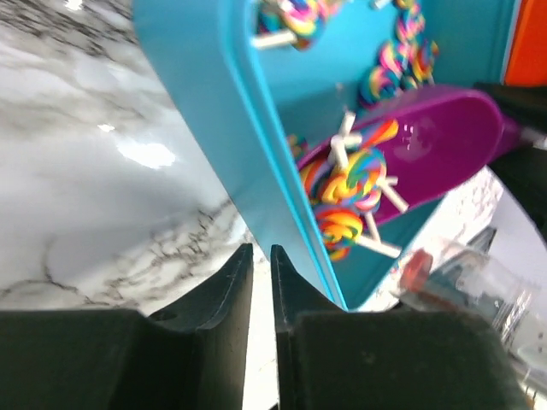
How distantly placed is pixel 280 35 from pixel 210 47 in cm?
5.1

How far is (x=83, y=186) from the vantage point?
12.0 cm

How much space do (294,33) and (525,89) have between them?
0.146m

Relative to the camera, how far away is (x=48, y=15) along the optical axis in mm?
96

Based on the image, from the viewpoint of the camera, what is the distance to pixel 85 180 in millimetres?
120

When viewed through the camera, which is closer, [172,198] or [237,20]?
[237,20]

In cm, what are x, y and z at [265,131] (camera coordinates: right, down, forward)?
(-0.3, -2.3, 9.7)

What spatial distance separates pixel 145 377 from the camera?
0.132 ft

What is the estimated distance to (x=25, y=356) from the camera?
31mm

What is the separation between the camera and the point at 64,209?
0.119 meters

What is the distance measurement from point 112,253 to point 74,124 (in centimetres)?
5.4

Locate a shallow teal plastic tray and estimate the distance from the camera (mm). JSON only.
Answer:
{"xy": [214, 102], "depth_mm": 105}

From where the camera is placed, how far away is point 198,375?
2.22 inches

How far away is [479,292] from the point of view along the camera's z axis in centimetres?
27.2

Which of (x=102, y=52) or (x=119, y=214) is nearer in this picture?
(x=102, y=52)

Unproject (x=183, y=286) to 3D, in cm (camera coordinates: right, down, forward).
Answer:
(-4.8, 4.0, 17.4)

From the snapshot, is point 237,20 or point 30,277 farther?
point 30,277

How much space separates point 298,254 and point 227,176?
49 millimetres
